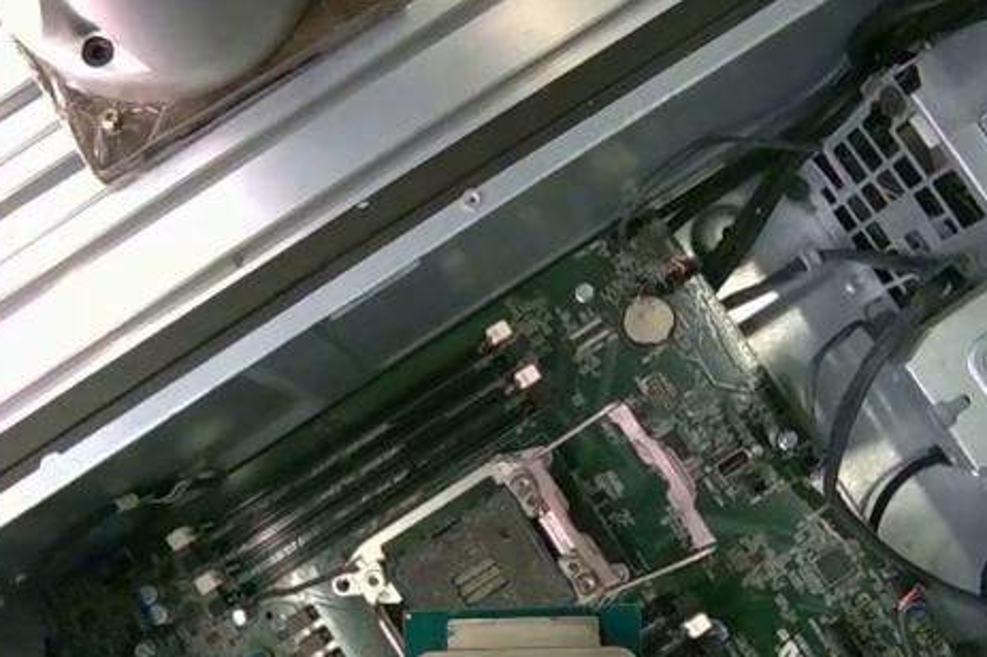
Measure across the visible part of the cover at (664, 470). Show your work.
True size ≈ 5.6 cm
Endpoints: (623, 407), (713, 544)
Size in pixels = sqrt((713 - 623)^2 + (544 - 407)^2) = 164 px
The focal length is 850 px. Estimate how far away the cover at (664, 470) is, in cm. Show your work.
Distance from the camera = focal length * true size / size in pixels = 850 * 5.6 / 164 = 29.0 cm
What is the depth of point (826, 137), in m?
0.329
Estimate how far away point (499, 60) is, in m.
0.370
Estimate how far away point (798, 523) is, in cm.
33.7
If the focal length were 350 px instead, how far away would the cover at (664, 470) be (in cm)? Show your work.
Distance from the camera = focal length * true size / size in pixels = 350 * 5.6 / 164 = 12.0 cm
